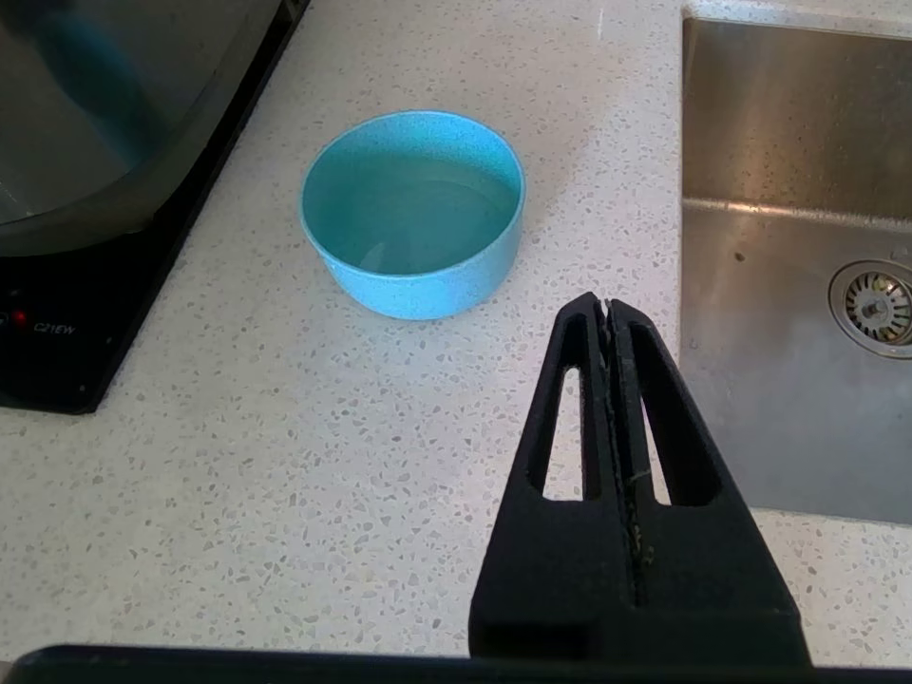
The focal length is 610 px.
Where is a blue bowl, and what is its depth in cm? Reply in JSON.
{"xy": [414, 186], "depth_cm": 35.0}
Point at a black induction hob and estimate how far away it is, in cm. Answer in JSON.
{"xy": [38, 314], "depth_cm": 31.6}
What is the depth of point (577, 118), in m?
0.387
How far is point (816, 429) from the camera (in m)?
0.437
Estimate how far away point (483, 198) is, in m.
0.349
